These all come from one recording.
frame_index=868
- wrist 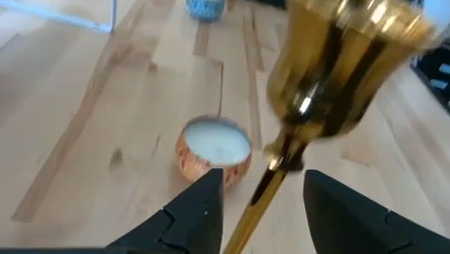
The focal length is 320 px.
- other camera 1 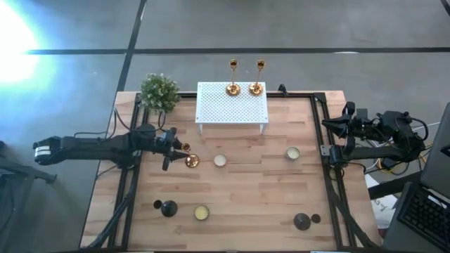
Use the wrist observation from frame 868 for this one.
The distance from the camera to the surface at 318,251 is 91 millimeters.
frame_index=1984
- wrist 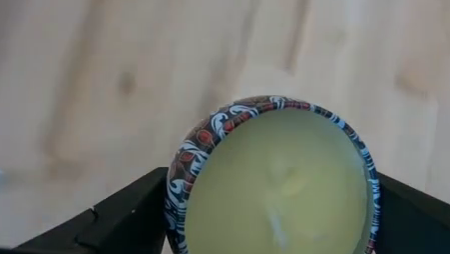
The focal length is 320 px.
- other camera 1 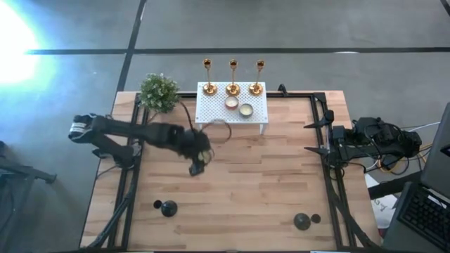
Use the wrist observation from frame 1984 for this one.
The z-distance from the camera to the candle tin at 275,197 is 90 millimeters.
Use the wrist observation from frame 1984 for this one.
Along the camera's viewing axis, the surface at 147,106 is 272 millimeters out.
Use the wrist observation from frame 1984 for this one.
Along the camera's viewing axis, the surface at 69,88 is 268 millimeters out.
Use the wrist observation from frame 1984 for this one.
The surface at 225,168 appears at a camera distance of 85 millimeters.
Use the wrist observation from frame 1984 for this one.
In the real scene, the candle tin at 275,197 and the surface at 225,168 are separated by 17 millimeters, point to point.
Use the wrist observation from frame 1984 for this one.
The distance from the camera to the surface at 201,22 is 284 millimeters.
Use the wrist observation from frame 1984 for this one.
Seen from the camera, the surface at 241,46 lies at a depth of 285 millimeters.
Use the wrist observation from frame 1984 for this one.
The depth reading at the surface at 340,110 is 285 millimeters.
